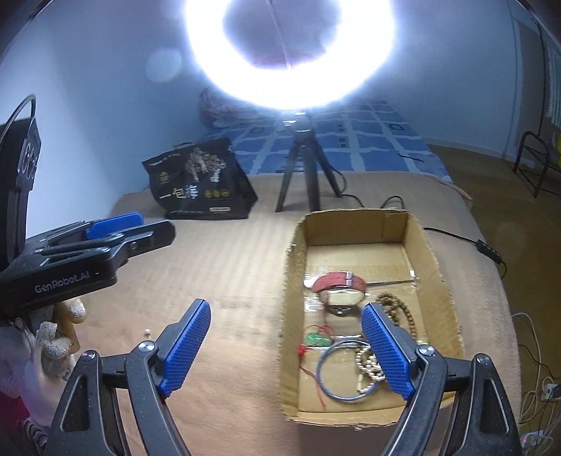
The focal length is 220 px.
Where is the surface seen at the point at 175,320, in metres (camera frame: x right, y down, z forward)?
(-0.159, 0.137, 0.291)

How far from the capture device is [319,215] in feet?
1.030

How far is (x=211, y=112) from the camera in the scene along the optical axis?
100.8 cm

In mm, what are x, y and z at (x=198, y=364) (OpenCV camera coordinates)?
(-107, 173, 235)

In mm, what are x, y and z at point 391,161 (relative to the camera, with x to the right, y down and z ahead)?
(300, -184, 540)

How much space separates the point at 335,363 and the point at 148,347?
20.7 centimetres

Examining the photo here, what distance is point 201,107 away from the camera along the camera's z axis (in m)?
0.999

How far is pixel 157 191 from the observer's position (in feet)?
1.509

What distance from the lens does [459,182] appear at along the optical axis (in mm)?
965

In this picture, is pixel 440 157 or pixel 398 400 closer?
pixel 398 400

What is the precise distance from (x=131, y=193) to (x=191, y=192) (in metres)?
0.372

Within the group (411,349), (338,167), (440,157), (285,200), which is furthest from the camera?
(440,157)

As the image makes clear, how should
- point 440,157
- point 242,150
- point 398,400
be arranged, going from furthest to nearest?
point 440,157
point 242,150
point 398,400

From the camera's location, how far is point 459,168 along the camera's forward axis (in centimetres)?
106.0

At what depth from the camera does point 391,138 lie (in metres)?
0.673

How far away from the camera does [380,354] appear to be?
0.082m

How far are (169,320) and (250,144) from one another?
67.2 centimetres

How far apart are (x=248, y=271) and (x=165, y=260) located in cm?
18.3

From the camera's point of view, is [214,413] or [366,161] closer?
[214,413]

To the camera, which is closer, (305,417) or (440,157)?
(305,417)

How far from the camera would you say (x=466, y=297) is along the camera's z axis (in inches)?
8.86

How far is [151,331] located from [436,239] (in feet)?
1.605

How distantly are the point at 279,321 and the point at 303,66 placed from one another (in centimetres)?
32.9
